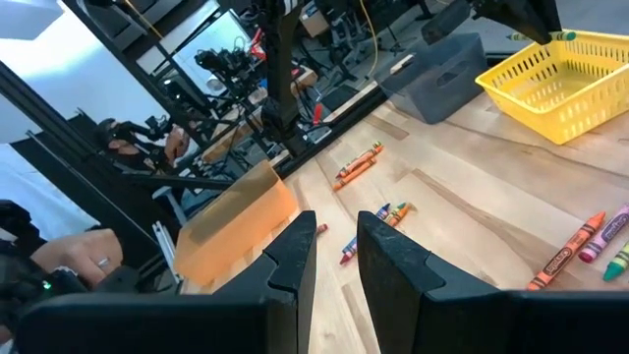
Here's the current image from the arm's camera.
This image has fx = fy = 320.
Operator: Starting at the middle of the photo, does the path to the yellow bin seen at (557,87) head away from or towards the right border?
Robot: Towards.
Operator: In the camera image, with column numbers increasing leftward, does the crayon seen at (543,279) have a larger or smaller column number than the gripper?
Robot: Smaller.
